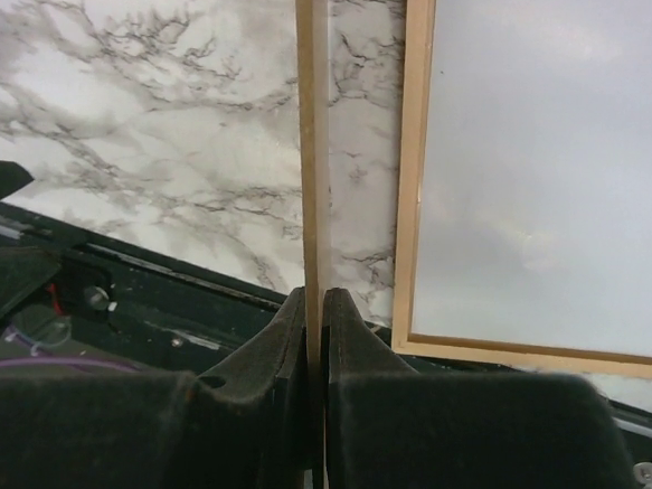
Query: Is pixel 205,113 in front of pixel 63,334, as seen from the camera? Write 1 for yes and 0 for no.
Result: 1
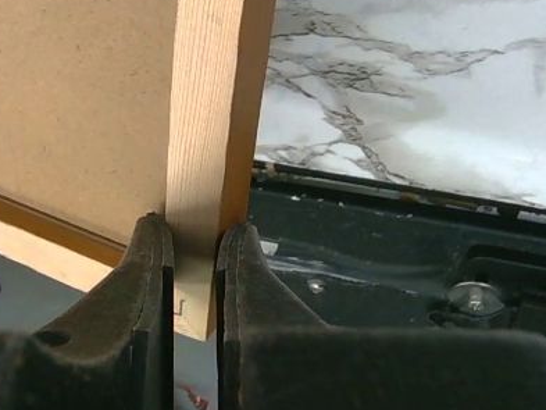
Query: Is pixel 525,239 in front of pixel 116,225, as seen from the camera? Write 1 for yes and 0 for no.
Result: 0
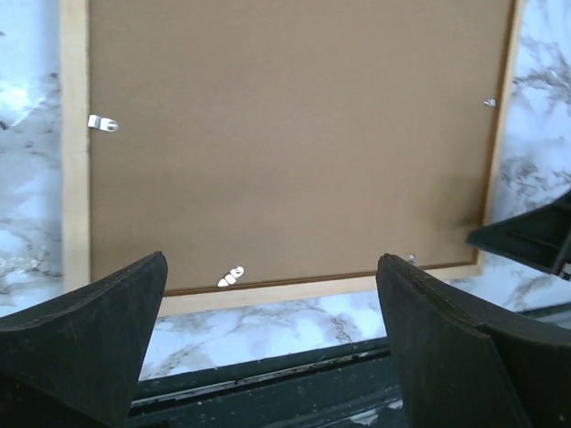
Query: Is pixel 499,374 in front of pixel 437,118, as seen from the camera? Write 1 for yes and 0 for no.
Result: 1
